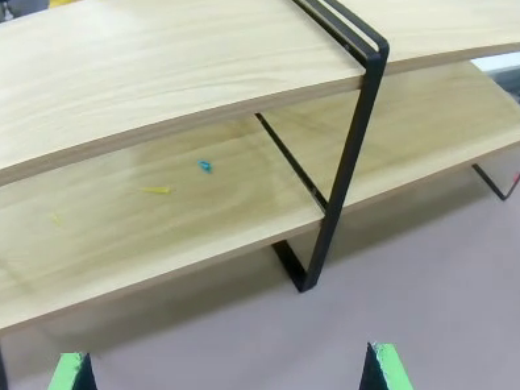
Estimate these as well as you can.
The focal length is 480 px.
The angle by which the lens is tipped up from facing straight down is 39 degrees.
